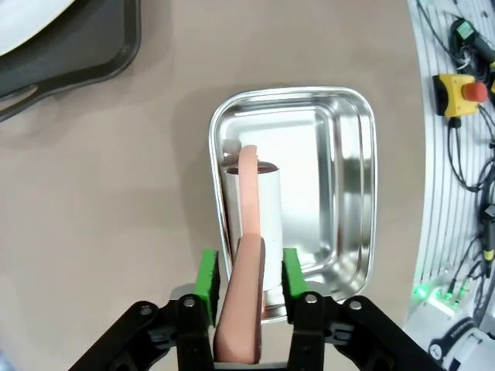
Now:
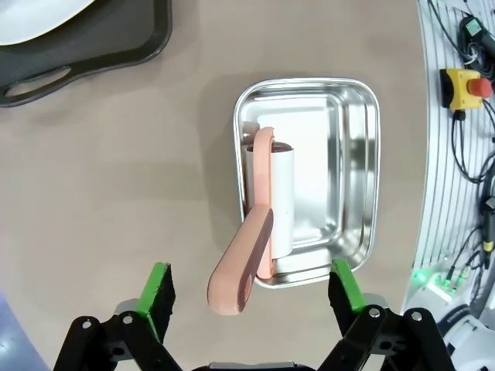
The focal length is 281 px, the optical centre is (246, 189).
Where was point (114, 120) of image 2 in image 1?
[83, 142]
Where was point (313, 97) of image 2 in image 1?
[300, 110]
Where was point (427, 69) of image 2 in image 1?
[420, 76]
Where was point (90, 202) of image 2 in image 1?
[63, 231]
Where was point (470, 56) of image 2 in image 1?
[463, 60]
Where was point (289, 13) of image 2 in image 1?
[271, 18]
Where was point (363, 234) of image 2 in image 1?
[360, 259]
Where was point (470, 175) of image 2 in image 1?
[468, 184]
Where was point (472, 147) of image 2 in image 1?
[468, 154]
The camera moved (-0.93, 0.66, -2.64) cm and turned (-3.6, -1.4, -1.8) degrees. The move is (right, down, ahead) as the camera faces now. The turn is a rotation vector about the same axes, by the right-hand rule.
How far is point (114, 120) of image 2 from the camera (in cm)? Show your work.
Same point in image 1: (83, 142)
Lens distortion: too large to triangulate
Estimated depth: about 24.0 cm
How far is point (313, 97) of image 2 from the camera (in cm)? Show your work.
Same point in image 1: (300, 110)
Lens distortion: too large to triangulate
Estimated depth: about 25.9 cm
